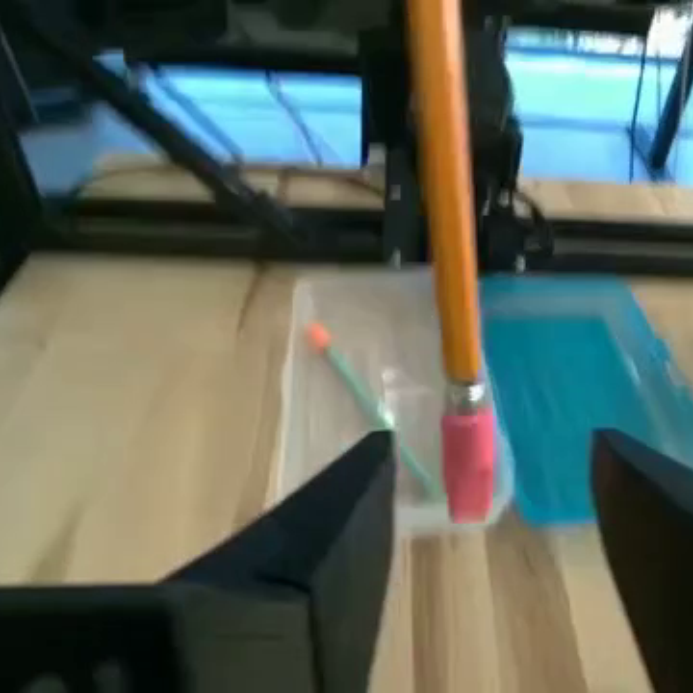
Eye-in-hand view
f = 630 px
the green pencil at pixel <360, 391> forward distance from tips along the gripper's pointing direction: 31 cm
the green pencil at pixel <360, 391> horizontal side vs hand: left
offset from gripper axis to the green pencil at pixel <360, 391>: 7 cm left, then 13 cm down
